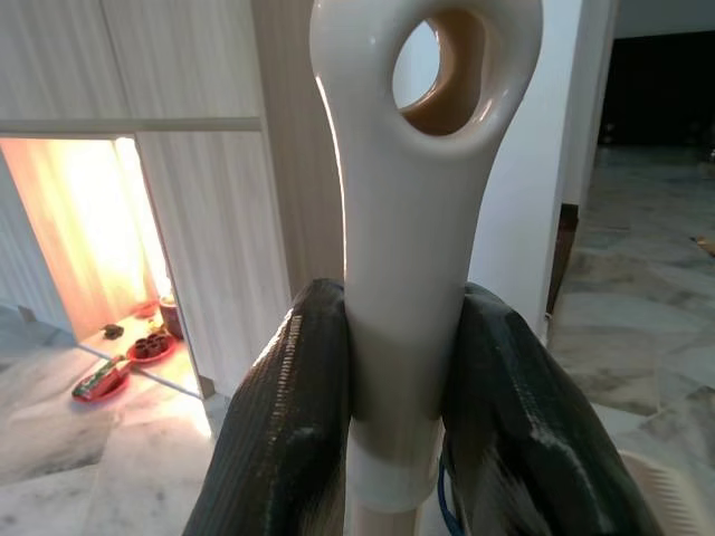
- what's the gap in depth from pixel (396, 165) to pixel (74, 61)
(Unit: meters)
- 0.937 meters.
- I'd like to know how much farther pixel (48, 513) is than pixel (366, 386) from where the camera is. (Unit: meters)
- 0.935 meters.
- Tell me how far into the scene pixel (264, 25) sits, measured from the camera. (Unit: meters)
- 0.771 meters.
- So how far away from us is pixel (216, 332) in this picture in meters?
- 1.159 meters.
